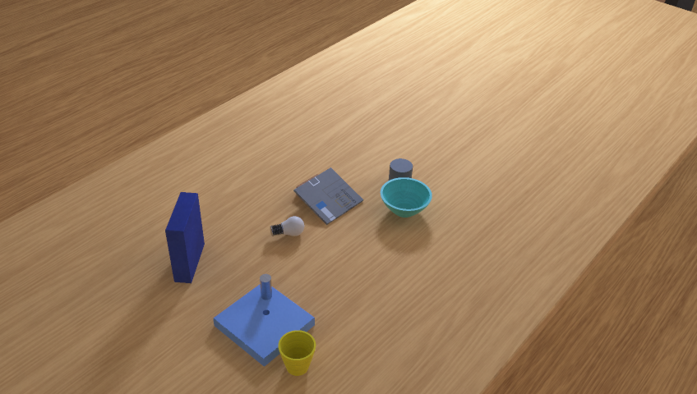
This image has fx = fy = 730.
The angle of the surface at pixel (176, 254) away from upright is 0°.
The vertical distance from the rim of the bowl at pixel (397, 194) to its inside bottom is 3.2 cm.
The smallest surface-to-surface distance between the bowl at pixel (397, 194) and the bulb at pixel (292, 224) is 12.6 cm.
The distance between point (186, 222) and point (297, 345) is 22.0 cm.
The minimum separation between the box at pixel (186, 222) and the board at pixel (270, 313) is 8.0 cm.
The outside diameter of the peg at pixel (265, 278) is 1.5 cm.
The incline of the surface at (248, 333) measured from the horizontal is 0°.
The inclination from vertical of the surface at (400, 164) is 90°.
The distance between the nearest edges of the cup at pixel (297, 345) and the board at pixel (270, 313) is 1.3 cm.
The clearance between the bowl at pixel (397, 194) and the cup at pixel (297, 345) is 27.5 cm.
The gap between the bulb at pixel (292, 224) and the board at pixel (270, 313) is 9.4 cm.
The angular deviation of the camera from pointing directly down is 50°.
